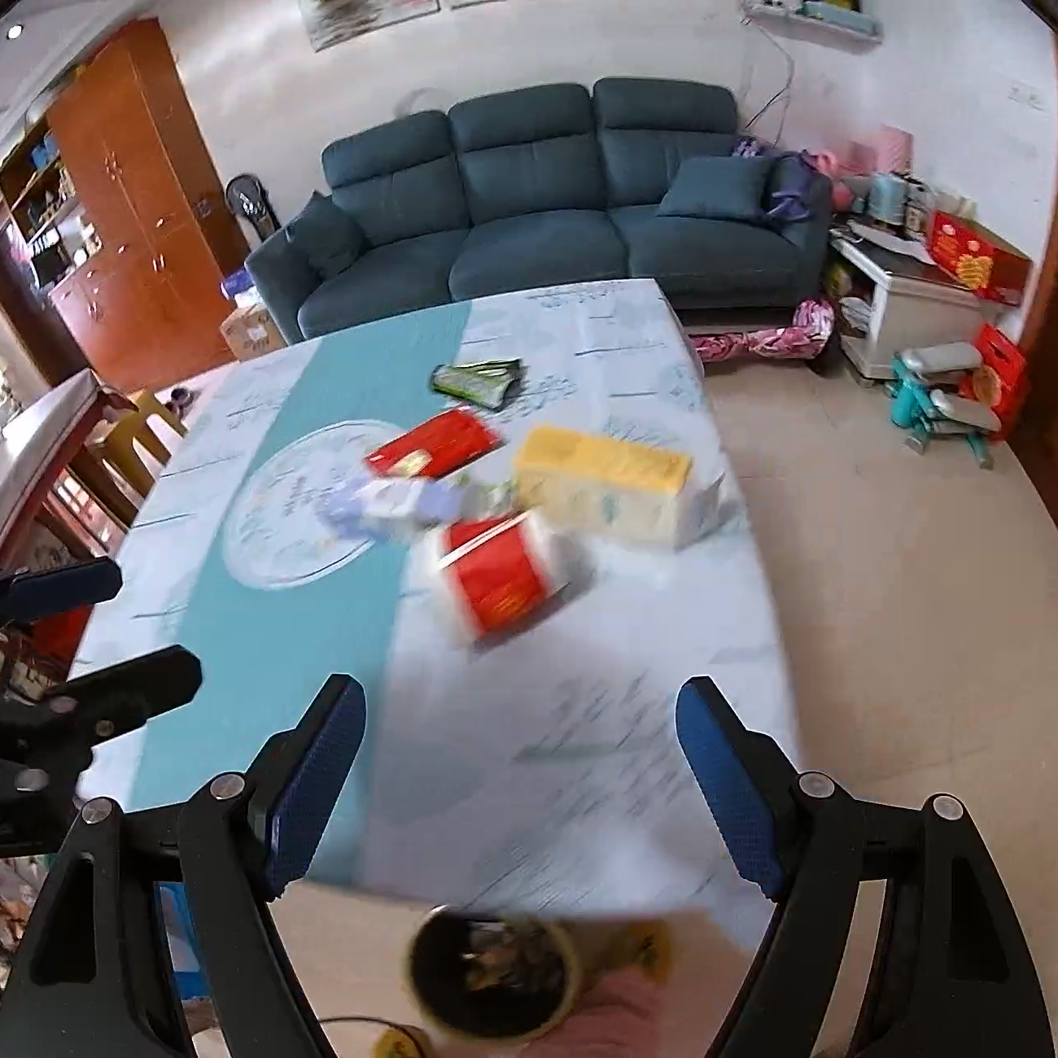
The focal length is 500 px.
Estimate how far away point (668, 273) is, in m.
1.322
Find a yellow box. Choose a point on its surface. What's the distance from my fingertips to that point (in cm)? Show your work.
Where the fingertips would meet: at (522, 692), depth ≈ 12.9 cm
Yellow box: at (590, 483), depth ≈ 31.0 cm
Forward = object depth - fingertip depth = 31.0 - 12.9 = 18.1 cm
Right of the fingertips ≈ 4.4 cm
Down from the fingertips ≈ -8.1 cm
Distance = sqrt(forward^2 + right^2 + down^2) = sqrt(18.1^2 + 4.4^2 + (-8.1)^2) = 20.3 cm
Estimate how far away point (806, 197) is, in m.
1.072
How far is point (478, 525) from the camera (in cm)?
30.0
